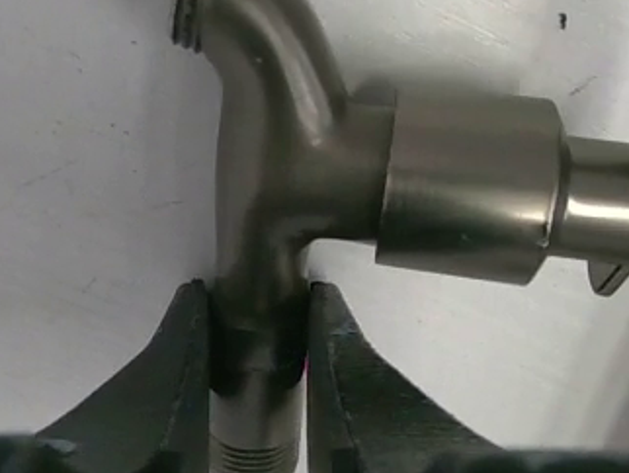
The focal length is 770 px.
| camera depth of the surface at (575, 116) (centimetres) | 13.1 |
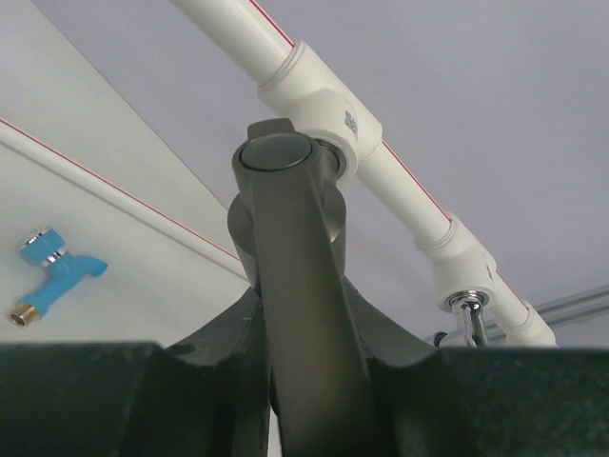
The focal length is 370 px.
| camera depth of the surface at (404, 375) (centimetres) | 4.4 |
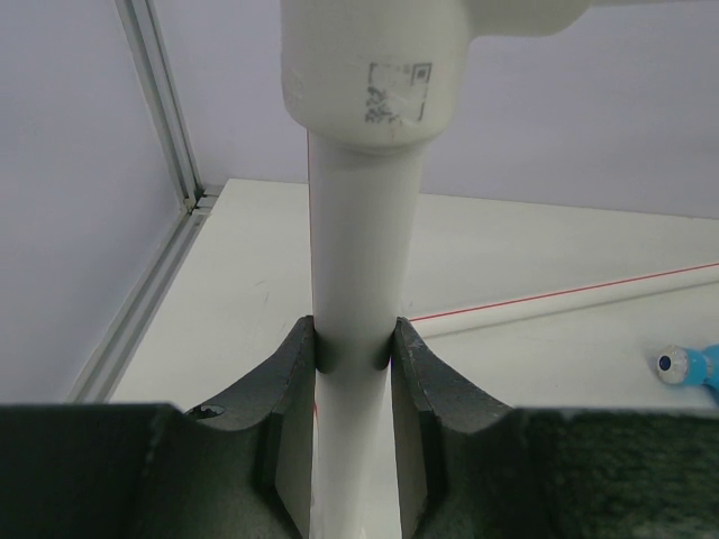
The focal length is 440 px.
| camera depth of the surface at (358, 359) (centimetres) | 12.5 |
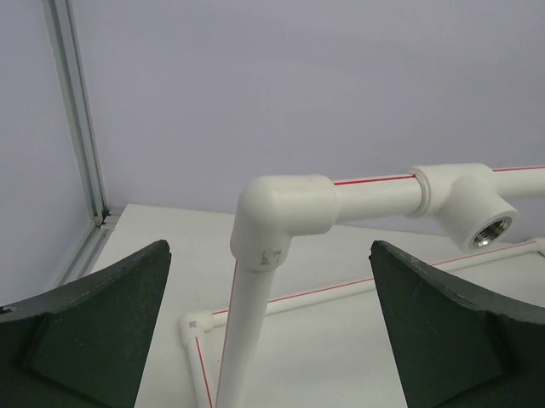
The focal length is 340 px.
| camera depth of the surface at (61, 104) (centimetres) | 56.7 |
